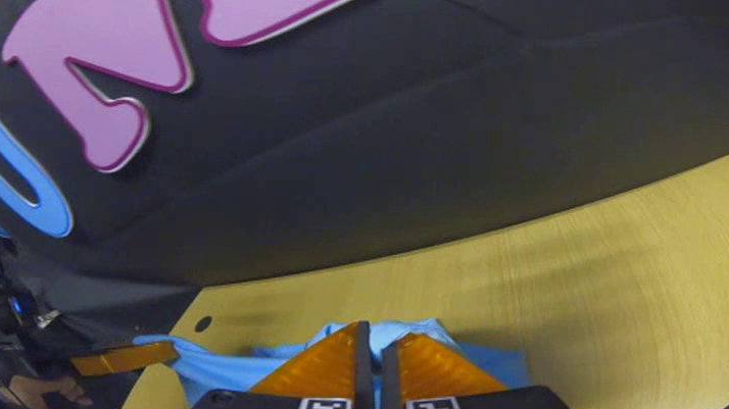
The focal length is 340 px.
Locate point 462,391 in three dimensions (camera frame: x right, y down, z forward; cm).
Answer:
(2.9, 6.4, 8.0)

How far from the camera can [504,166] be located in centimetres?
27.7

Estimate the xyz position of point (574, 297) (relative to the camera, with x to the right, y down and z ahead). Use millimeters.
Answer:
(187, 96, 238)

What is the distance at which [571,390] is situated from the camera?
0.17 metres

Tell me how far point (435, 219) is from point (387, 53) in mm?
217

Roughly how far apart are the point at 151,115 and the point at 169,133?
0.03 metres

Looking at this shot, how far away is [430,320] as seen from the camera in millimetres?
305

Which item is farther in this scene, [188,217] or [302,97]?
[188,217]

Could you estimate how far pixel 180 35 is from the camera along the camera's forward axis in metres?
0.18

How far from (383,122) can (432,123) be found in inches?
1.52

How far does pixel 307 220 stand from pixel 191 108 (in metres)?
0.19

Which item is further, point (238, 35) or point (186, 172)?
point (186, 172)

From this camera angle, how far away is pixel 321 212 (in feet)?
1.15

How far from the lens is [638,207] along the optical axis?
0.849ft

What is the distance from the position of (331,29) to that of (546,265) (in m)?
0.30

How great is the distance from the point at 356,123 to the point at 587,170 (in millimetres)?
233

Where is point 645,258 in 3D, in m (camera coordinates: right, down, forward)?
(0.257, 0.059, 0.212)

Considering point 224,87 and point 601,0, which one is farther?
point 224,87

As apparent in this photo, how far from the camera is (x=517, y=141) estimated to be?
9.91 inches

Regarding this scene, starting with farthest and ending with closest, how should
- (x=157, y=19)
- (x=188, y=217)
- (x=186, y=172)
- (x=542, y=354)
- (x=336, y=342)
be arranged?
(x=188, y=217) > (x=186, y=172) > (x=542, y=354) > (x=157, y=19) > (x=336, y=342)

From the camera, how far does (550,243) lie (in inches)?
12.05

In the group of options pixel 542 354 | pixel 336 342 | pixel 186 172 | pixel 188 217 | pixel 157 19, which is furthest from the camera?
pixel 188 217

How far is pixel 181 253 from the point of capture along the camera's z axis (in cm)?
45.2
